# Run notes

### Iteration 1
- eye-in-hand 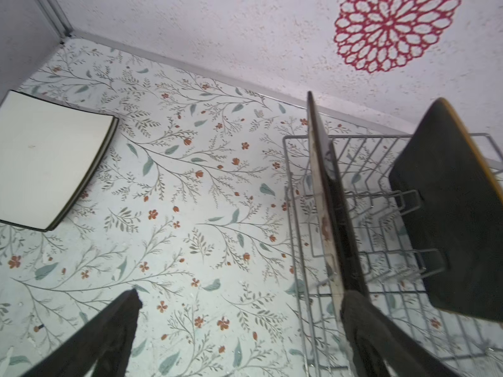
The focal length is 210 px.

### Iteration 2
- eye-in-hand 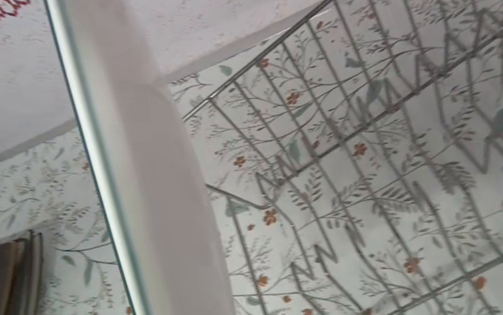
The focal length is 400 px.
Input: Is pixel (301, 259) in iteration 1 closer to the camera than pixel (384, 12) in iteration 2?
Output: Yes.
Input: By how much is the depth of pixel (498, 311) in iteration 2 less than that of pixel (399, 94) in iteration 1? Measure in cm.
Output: 17.7 cm.
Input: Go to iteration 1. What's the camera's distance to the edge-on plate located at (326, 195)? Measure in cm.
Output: Approx. 15.9 cm.
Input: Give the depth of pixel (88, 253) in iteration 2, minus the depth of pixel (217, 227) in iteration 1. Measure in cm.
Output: 16.6 cm.
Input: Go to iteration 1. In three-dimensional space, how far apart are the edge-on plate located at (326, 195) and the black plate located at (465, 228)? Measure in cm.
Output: Approx. 19.1 cm.
